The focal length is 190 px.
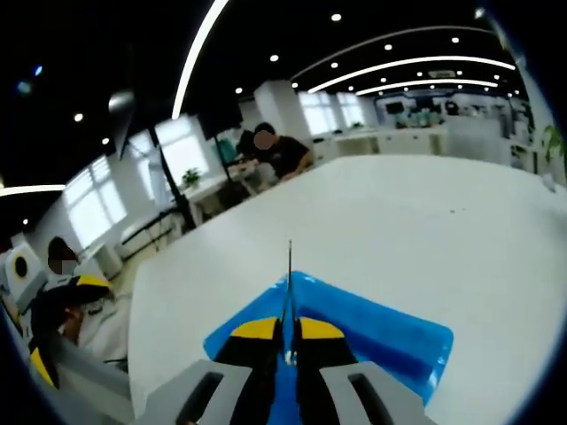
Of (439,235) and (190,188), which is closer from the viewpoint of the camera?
(439,235)

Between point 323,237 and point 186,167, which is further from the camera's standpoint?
point 186,167

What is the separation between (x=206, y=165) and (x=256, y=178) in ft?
6.321

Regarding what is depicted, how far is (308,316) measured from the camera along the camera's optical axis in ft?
0.621

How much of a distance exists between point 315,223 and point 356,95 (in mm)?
6351

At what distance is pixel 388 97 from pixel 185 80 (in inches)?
209.08

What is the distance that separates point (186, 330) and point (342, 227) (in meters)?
0.319

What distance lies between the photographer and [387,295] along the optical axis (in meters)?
0.182

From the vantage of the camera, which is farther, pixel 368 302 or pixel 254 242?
pixel 254 242

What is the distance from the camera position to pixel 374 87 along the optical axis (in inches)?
158.45

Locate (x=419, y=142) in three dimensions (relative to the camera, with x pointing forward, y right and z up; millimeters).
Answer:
(1648, 1589, 993)

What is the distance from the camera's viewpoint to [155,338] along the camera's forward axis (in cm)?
20.2

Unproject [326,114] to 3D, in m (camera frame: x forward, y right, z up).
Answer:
(4.399, 1.113, 3.064)

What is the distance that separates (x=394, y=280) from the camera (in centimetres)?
19.6

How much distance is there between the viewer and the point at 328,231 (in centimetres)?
34.9

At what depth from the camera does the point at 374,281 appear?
208mm

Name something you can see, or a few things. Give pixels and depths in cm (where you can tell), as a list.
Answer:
- tweezers [290, 284]
- container [382, 332]: 12.2 cm

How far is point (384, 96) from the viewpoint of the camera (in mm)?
4085
